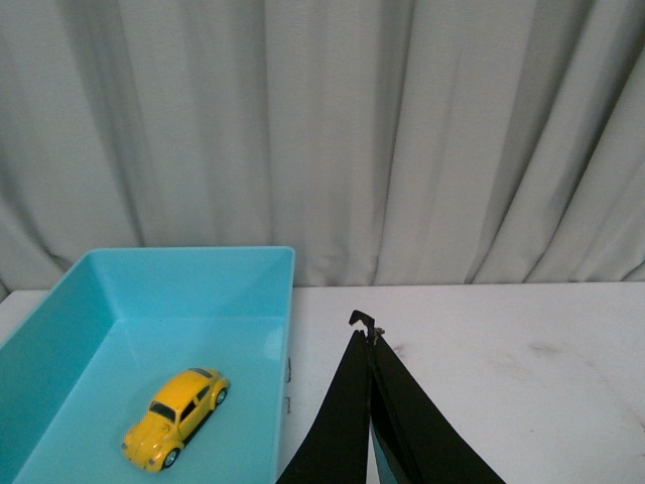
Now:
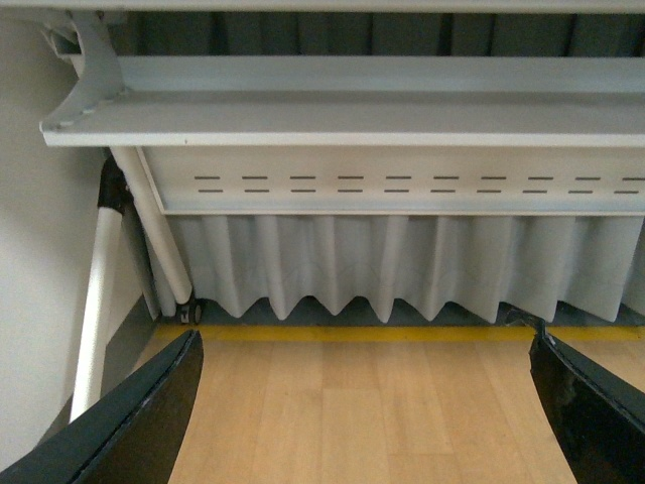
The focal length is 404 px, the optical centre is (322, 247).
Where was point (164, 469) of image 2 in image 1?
on the gripper
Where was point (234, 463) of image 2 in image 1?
out of view
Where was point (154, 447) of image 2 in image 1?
on the gripper
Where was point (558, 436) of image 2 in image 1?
on the gripper
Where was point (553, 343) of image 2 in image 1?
on the gripper
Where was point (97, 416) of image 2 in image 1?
on the gripper
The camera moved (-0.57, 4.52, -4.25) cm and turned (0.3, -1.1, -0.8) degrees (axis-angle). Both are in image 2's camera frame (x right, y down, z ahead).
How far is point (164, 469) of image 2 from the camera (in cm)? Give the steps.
Match in image 1: it moves with the camera, so can't triangulate
Depth ~ 8.2 cm
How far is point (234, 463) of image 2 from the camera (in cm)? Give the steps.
Match in image 1: out of view, so can't triangulate
Depth ~ 69.0 cm
